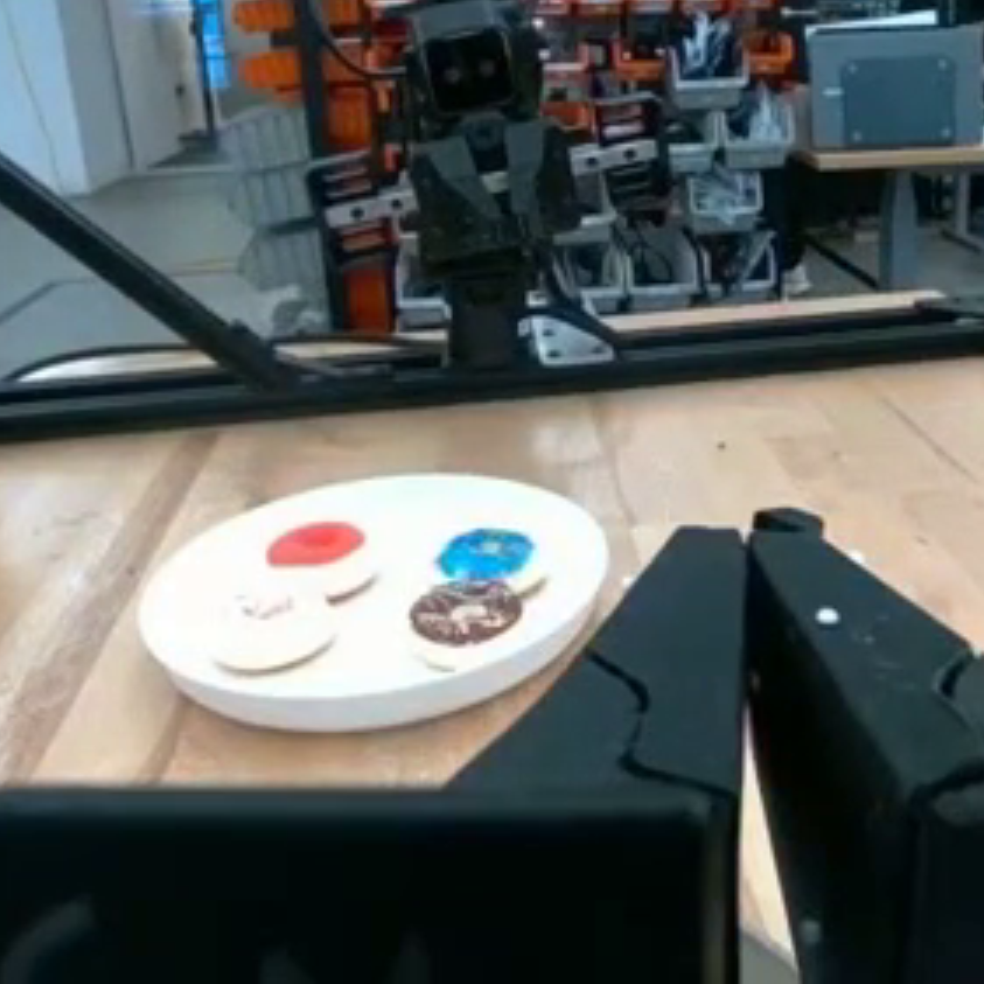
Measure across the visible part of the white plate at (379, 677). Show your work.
True size ≈ 18.8 cm
Edge pixels: (143, 642), (606, 565)
Size in the image = √((606 - 143)² + (642 - 565)²) = 469 px
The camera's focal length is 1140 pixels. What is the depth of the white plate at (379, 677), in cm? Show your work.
Distance from the camera = focal length · true size / size in the image = 1140 · 18.8 / 469 = 45.7 cm
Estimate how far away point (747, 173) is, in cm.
218.3
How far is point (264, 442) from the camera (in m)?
0.70
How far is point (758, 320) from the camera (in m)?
0.84
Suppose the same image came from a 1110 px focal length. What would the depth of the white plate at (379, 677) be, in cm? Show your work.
Distance from the camera = focal length · true size / size in the image = 1110 · 18.8 / 469 = 44.5 cm
